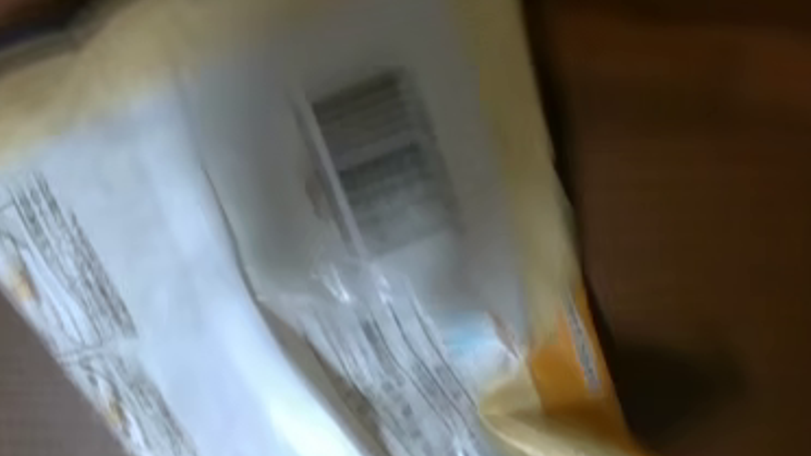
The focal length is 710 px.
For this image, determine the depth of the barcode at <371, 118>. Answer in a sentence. In camera coordinates, the barcode at <371, 118> has a depth of 138 mm.
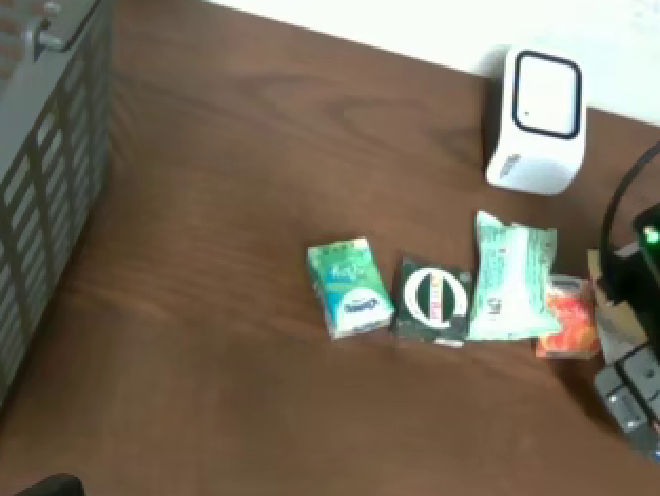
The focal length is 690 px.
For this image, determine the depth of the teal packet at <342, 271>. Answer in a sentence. In camera coordinates, the teal packet at <342, 271> has a depth of 557 mm.
